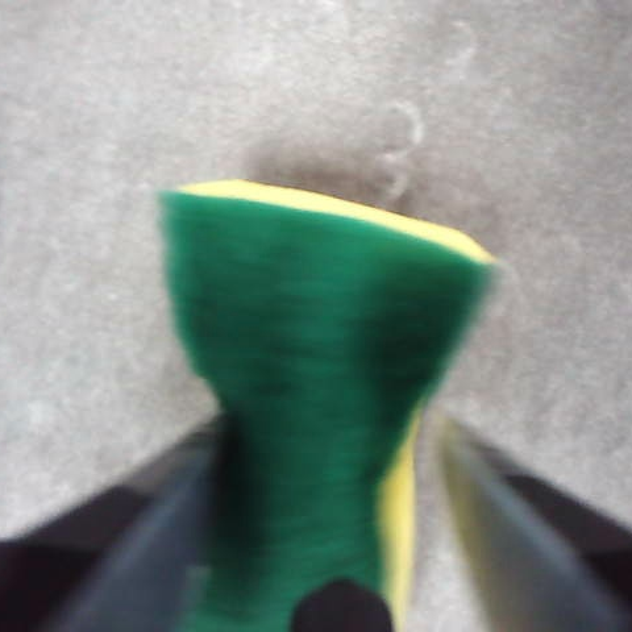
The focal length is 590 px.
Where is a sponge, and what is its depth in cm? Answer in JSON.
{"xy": [324, 310], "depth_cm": 11.4}
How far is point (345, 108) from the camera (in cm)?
14.7
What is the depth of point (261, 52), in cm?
14.8
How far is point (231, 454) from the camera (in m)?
0.126
